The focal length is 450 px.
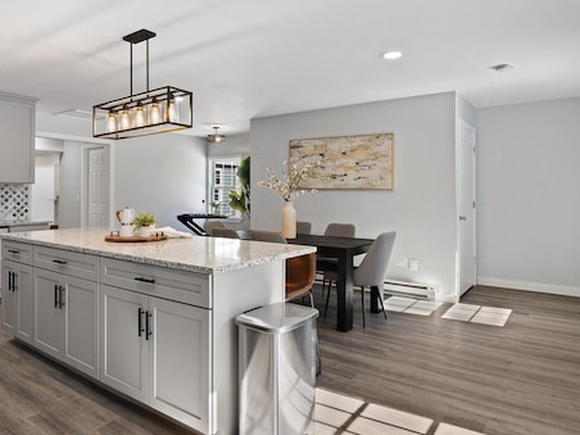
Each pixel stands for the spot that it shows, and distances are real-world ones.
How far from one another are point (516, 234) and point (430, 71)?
283 centimetres

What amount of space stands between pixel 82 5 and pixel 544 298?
18.7 feet

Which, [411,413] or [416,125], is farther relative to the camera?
[416,125]

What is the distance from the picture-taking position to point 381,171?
574cm

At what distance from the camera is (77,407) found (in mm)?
2591

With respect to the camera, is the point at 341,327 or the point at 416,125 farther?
the point at 416,125

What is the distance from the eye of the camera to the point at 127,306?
8.26 feet

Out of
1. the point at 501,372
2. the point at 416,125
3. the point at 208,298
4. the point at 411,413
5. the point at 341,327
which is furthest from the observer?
the point at 416,125

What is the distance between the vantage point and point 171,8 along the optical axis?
2759mm

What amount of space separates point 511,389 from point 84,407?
8.69ft

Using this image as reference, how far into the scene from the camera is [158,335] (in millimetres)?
2362

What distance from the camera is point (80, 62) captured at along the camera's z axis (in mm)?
3780

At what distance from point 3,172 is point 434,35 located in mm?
4742

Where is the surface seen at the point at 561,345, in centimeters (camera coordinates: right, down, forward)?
(220, 104, 398)

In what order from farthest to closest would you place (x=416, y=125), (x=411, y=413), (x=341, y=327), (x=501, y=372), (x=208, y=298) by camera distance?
(x=416, y=125) > (x=341, y=327) > (x=501, y=372) > (x=411, y=413) > (x=208, y=298)

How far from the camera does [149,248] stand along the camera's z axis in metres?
2.80

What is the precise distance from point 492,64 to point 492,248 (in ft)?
9.40

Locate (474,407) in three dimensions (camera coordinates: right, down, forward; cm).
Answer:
(107, 111, 282)

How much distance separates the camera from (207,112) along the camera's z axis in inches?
248

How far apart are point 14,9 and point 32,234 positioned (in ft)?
5.55

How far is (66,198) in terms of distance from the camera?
8492 millimetres

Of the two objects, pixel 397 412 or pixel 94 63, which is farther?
pixel 94 63

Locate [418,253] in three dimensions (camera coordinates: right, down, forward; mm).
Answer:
(1509, 417, 5551)
